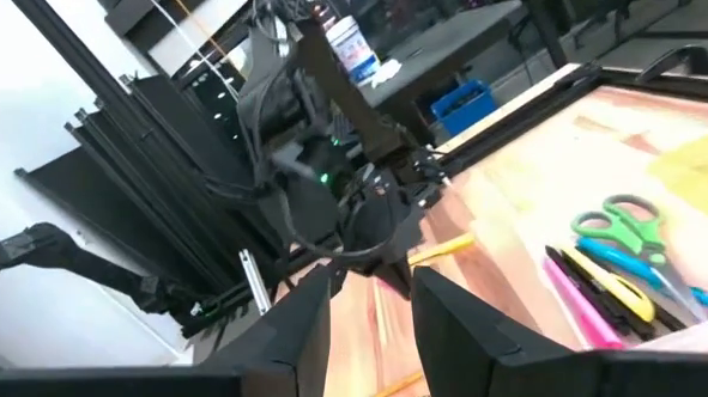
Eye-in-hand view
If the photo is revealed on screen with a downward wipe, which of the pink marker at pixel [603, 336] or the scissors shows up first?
The scissors.
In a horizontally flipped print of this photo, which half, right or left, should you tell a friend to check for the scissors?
Left.
